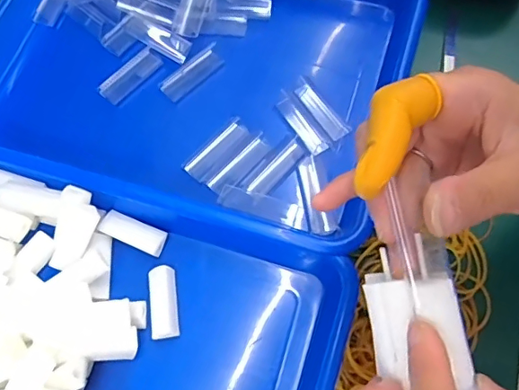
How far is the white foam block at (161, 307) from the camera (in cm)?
33.8
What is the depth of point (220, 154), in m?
0.377
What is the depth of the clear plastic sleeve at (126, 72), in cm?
40.3
